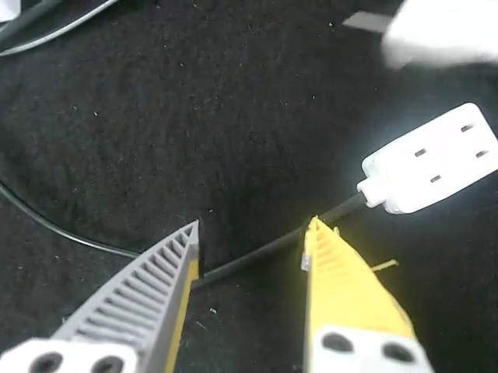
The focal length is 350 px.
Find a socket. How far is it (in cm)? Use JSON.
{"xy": [432, 172], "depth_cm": 14.0}
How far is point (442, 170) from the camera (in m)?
0.140
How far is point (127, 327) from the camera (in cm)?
7.8
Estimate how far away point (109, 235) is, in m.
0.152
